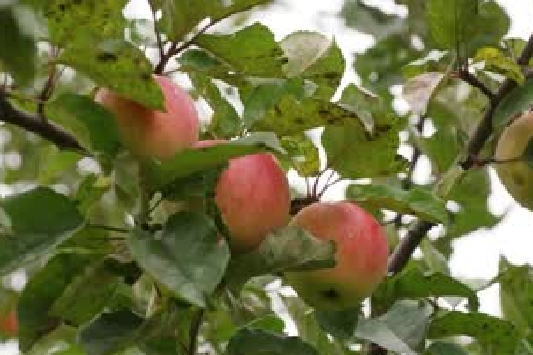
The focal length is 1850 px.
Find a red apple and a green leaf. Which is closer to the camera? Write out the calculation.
Red apple: pixel (348, 256), depth ≈ 118.3 cm
Green leaf: pixel (209, 158), depth ≈ 106.3 cm
Compare the depths: 106.3 < 118.3
Closer: green leaf
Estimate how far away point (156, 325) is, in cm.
111.1
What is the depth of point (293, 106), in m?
1.156
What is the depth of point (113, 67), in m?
1.039
